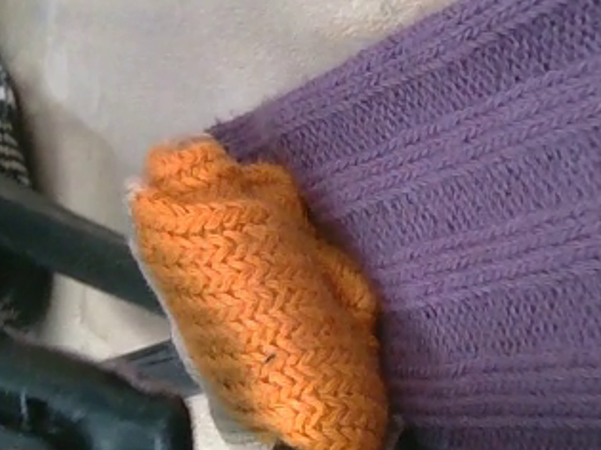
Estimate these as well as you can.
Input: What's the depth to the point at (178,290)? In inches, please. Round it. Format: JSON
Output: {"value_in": 3}
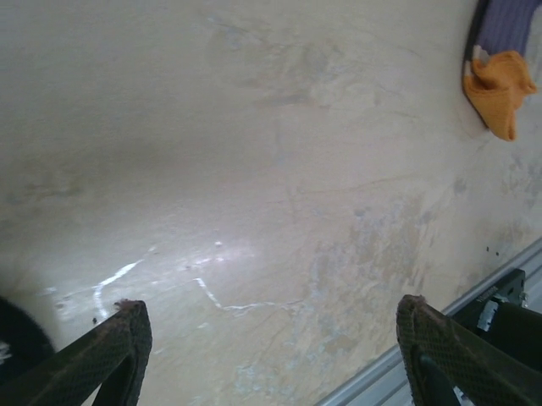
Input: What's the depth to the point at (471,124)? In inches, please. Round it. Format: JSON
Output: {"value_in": 12}
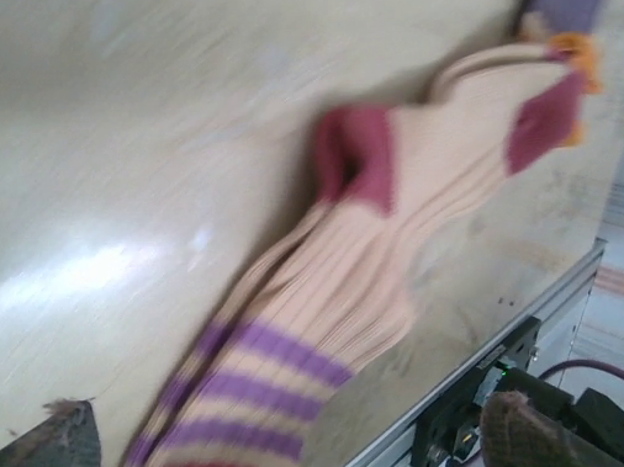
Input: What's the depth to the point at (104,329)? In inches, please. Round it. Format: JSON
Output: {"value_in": 5}
